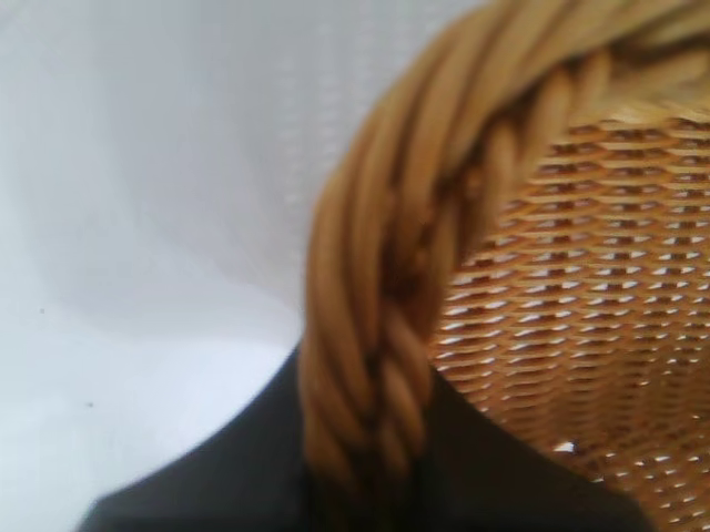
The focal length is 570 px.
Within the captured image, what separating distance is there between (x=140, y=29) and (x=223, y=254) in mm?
75

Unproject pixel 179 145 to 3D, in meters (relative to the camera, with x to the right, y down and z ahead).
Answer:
(-0.058, -0.033, 0.181)

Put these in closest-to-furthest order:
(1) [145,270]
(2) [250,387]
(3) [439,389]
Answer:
(3) [439,389] < (1) [145,270] < (2) [250,387]

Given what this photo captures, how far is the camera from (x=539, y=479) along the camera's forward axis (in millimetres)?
63

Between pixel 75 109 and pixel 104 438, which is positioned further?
pixel 104 438

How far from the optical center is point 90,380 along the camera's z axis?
0.20 meters

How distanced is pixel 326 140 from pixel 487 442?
0.470 feet

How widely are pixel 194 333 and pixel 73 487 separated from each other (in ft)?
0.24

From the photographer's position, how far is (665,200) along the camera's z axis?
0.605 ft

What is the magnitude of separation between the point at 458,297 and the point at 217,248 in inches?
3.32

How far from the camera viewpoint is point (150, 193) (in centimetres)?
18.4

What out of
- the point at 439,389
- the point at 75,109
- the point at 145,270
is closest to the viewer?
the point at 439,389

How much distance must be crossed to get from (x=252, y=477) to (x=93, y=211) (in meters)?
0.14

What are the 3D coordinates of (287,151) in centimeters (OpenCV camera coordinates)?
(-2.5, -3.4, 19.5)

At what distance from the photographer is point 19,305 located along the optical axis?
7.15 inches

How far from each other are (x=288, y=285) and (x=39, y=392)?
9.1cm

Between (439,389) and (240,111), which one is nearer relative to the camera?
(439,389)

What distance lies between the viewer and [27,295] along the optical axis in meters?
0.18

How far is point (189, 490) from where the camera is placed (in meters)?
0.06

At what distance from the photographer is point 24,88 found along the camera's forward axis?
0.524ft

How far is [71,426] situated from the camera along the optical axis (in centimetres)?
20.4

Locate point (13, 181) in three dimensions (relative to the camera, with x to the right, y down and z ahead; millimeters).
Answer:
(-101, -20, 168)
